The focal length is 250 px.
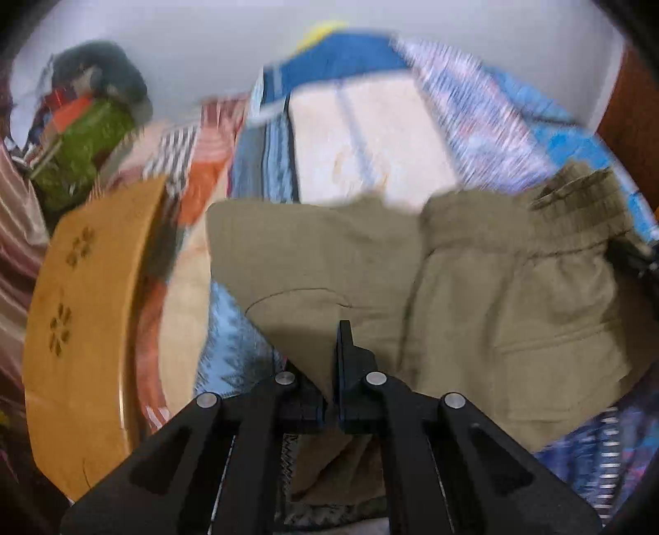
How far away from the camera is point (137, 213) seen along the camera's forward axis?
268mm

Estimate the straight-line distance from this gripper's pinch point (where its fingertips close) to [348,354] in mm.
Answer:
36

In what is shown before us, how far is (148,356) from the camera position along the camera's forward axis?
0.200m

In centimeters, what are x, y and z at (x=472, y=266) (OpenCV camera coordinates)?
(9.7, 0.1, 15.3)

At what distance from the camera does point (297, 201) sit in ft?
0.672

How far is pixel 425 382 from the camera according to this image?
4.58 inches

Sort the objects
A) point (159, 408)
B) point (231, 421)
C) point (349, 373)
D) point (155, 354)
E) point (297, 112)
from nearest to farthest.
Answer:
1. point (231, 421)
2. point (349, 373)
3. point (159, 408)
4. point (155, 354)
5. point (297, 112)

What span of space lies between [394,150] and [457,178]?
6.9 centimetres

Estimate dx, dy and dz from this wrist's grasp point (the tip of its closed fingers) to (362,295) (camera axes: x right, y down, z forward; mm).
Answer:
(18, -18, 6)

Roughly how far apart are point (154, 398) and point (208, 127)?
1.691 feet

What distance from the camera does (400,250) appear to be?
158 millimetres

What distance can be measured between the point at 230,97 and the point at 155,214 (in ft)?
1.176

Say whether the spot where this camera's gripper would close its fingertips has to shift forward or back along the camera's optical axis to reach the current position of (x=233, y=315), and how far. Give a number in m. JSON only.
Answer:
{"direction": "forward", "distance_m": 0.050}

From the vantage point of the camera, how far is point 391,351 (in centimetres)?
12.7

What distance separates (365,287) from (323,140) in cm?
16.3

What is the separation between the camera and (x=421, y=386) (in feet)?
0.378

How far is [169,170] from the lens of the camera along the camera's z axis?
39.2 centimetres

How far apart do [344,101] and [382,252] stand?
0.199 metres

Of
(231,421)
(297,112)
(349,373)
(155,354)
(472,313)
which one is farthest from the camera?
(297,112)

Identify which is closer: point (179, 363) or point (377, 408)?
point (377, 408)

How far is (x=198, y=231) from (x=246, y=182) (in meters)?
0.090

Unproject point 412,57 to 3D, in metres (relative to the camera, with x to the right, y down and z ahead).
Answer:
(0.113, -0.286, 0.247)

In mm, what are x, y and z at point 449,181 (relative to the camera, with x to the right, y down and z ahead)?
(116, -82, 217)

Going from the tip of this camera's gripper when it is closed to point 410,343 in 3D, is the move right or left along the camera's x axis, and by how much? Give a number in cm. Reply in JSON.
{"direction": "right", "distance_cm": 4.4}

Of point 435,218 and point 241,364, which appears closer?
point 241,364

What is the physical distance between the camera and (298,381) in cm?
8.3

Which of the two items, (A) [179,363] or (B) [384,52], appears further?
(B) [384,52]
